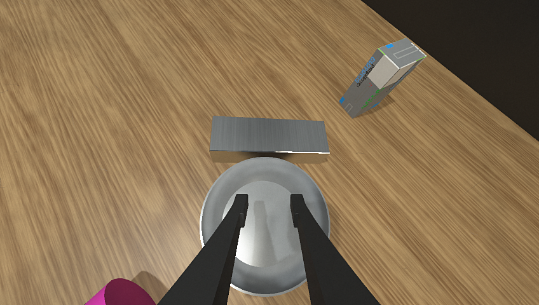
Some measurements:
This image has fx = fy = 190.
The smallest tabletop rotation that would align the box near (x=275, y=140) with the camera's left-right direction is 2 deg.
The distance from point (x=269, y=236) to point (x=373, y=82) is 0.20m.
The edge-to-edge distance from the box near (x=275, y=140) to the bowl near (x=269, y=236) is 0.01m.
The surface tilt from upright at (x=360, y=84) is 0 deg.
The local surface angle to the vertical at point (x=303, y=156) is 0 deg.
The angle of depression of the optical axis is 65 deg.
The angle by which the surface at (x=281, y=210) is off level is 0 deg.
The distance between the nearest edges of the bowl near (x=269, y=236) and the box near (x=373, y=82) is 0.13m.
